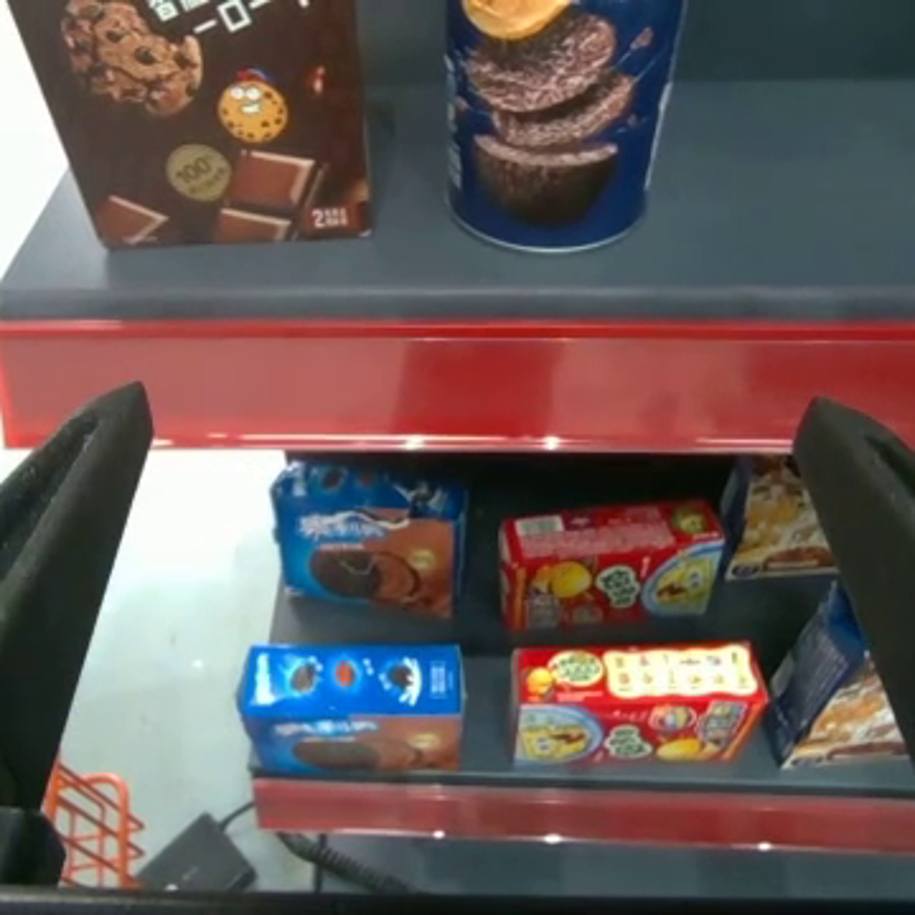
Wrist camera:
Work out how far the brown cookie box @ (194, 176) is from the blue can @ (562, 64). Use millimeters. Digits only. 105
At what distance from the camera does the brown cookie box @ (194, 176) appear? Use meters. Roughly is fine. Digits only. 0.24
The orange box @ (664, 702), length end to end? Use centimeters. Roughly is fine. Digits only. 14
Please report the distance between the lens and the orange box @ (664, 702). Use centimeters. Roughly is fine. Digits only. 47
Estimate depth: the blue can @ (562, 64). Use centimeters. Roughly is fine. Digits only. 20
